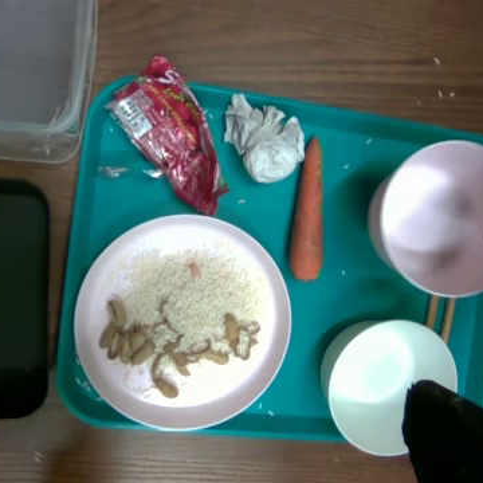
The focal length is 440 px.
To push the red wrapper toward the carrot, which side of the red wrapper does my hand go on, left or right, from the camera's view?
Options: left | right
left

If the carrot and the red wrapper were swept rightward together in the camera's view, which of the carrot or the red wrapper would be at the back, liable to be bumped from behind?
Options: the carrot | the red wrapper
the red wrapper

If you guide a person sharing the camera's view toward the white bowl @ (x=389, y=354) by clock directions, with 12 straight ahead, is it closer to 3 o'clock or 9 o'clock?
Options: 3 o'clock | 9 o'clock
3 o'clock

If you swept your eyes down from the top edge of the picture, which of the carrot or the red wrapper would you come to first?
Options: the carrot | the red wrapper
the red wrapper

